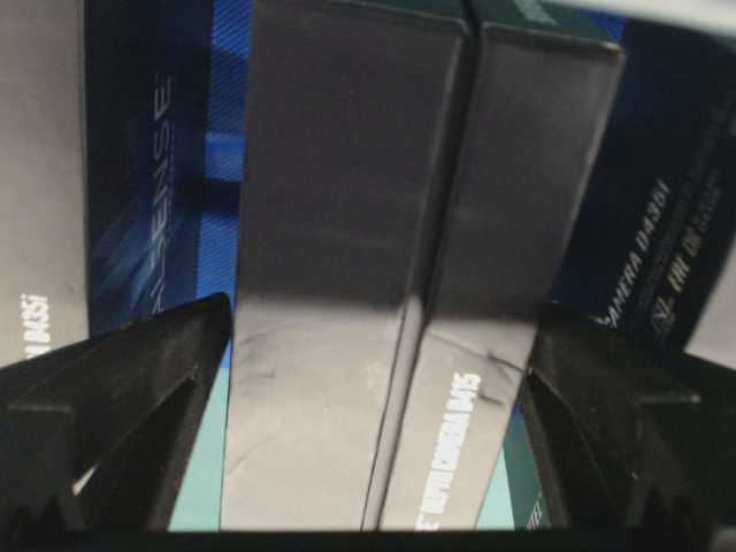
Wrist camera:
How far from the camera would you say point x=231, y=78 is in m? Number only.
=> 0.203
Point x=590, y=284 — depth in m? Number only.
=> 0.187
Is the camera closer to point x=273, y=482 than to point x=335, y=288? True or false?
=> false
